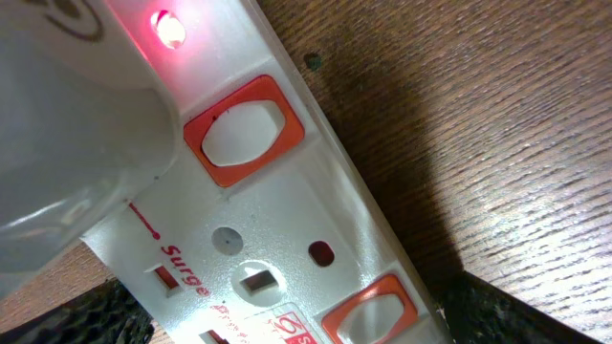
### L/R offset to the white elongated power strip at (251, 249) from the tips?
Left: 1.1 cm.

